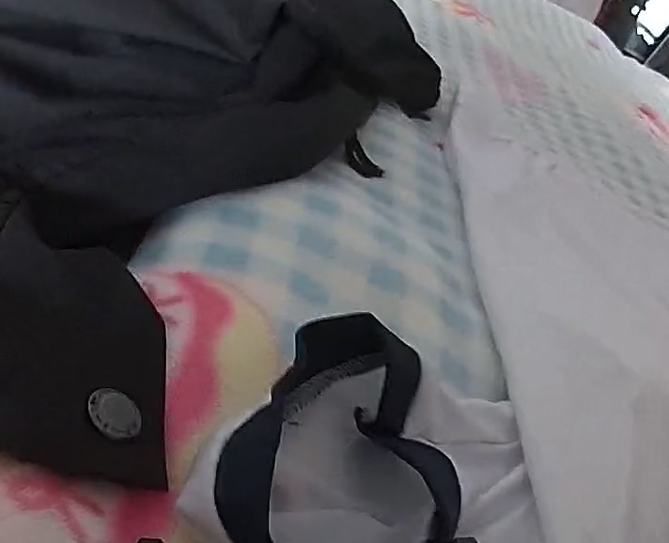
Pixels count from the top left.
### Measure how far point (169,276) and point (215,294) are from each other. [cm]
about 1.7 cm

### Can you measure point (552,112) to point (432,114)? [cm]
about 21.5 cm

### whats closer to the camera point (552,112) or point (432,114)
point (432,114)

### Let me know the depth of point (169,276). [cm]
about 18.2 cm

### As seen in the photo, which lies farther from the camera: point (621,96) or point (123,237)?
point (621,96)

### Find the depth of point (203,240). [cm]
about 20.3 cm

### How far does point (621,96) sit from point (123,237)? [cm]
about 86.0 cm

